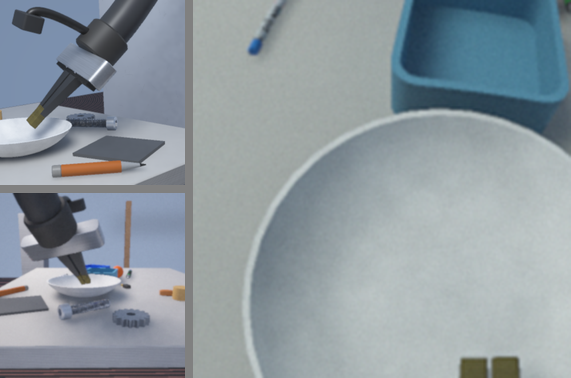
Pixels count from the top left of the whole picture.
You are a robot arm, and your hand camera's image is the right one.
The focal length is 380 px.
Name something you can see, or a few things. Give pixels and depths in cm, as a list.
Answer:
- tray [478,48]: 23.1 cm
- bowl [433,287]: 16.9 cm

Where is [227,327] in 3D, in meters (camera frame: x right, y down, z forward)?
(-0.079, 0.063, 0.171)

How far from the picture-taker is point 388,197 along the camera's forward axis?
18.3cm

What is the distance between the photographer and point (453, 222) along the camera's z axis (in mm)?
182

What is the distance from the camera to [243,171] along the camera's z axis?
0.205 m

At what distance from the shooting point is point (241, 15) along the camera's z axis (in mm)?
261

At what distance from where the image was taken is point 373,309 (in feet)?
0.547

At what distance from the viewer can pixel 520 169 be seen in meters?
0.176

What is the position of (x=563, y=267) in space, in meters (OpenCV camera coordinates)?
(0.086, 0.037, 0.164)

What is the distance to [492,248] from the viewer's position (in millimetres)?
175

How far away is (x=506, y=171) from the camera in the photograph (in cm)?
17.8
